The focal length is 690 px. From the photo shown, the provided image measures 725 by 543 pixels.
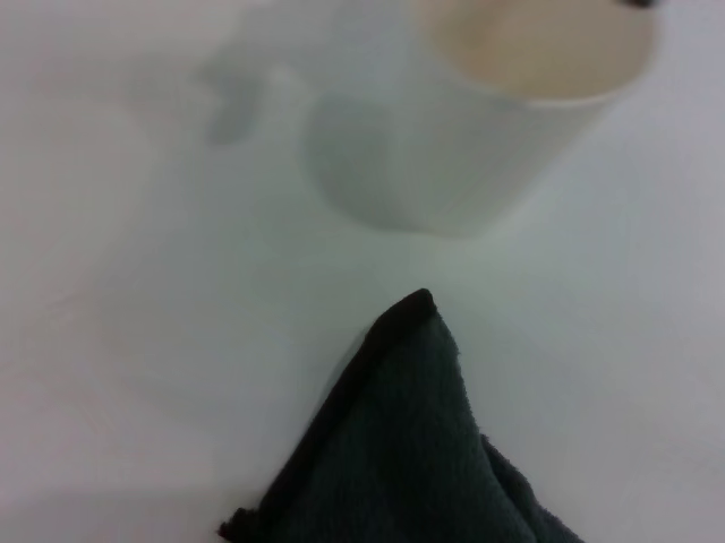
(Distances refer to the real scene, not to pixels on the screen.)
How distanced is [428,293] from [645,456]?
83 mm

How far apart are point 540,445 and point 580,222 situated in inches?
3.31

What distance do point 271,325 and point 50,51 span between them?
0.450ft

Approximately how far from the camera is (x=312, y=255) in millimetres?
234

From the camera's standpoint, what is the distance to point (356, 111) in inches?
10.34

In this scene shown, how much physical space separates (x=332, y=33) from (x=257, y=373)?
14.4cm

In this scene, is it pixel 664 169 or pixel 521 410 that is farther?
pixel 664 169

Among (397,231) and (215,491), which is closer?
(215,491)

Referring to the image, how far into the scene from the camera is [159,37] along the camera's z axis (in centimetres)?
26.8

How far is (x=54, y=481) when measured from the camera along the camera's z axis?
195mm

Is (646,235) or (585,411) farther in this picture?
(646,235)

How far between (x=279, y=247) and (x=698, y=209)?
0.156 m

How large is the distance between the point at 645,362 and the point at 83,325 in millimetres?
181

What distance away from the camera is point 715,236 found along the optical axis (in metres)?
0.254

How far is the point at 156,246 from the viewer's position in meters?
0.229

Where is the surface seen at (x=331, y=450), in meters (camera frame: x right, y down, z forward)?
(-0.007, 0.052, 0.204)

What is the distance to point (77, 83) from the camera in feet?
0.835

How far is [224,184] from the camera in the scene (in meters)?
0.242

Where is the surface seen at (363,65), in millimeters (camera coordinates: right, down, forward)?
(3, -83, 273)

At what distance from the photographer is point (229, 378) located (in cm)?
21.3

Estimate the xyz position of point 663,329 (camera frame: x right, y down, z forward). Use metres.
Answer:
(0.104, 0.019, 0.235)
